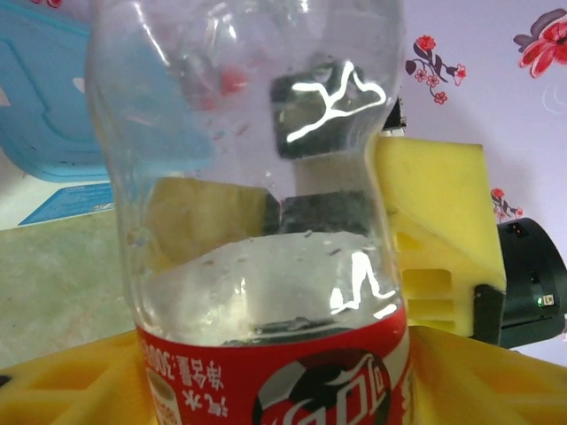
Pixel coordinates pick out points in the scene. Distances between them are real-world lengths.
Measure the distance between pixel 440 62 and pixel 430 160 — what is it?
605 mm

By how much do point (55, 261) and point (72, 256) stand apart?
2.6 cm

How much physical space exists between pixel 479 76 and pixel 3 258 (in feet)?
2.37

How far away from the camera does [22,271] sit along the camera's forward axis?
42.7 centimetres

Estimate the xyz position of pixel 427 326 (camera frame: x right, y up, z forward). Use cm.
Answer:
(3.5, -2.8, 8.4)

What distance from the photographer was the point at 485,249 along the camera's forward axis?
6.6 centimetres

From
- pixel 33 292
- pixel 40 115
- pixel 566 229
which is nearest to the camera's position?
pixel 40 115

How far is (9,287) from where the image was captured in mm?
406

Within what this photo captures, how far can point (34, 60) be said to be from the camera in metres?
0.38

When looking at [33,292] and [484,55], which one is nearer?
[33,292]

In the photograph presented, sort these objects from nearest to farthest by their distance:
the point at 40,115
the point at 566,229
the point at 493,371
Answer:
the point at 493,371 → the point at 40,115 → the point at 566,229

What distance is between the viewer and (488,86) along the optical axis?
0.55 m

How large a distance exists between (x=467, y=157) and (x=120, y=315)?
1.758 feet

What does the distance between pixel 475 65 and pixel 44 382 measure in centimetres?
66.1

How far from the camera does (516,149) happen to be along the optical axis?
0.55 m

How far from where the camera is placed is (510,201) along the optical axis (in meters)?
0.55

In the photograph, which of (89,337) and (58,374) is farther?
(89,337)

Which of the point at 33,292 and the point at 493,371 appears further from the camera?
the point at 33,292

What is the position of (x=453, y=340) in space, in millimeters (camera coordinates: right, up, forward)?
(38, -28, 77)

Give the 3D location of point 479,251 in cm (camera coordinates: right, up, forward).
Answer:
(3.7, -0.7, 6.5)

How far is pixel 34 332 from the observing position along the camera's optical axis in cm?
40.4

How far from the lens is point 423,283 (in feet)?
0.24

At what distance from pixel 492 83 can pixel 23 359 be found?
739mm
